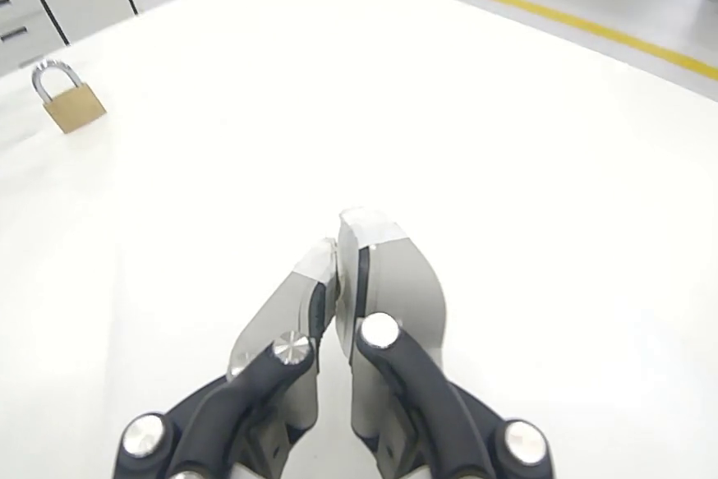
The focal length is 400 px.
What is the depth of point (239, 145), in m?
0.326
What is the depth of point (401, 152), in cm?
28.6
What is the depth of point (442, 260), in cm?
22.5
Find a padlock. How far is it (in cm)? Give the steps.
Location: (76, 107)
Endpoints: (44, 106), (81, 82)
Size in the image = √((81 − 44)² + (106 − 82)²) = 44 px
Physical size ≈ 4.2 cm
Depth = focal length × physical size ÷ size in the image = 400 × 4.2 ÷ 44 = 38.2 cm
